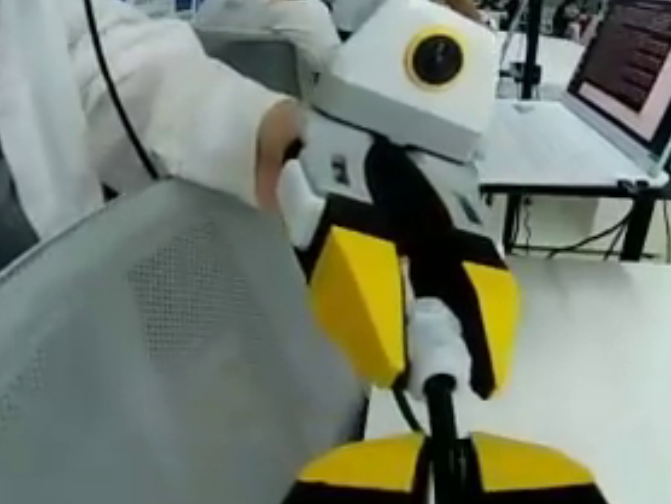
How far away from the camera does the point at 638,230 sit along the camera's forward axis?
0.668 meters

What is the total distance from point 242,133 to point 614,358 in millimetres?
421

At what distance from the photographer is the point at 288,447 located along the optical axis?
342mm

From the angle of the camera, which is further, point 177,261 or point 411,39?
point 177,261

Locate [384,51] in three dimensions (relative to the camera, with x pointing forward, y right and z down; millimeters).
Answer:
(193, 18, -81)

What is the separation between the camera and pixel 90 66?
0.264 m

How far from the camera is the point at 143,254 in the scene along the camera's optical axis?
273mm

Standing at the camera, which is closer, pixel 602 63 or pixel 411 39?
pixel 411 39

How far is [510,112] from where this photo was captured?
2.369 feet

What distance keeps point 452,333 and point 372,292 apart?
26 millimetres

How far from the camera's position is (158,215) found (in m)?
0.286

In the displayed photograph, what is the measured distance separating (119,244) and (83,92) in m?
0.093

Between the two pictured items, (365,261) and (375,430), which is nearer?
(365,261)

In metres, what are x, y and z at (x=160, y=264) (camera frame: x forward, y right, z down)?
(0.283, -0.102, 0.008)

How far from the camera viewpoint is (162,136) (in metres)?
0.286

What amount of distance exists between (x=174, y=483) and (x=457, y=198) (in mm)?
216

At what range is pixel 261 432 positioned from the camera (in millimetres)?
325
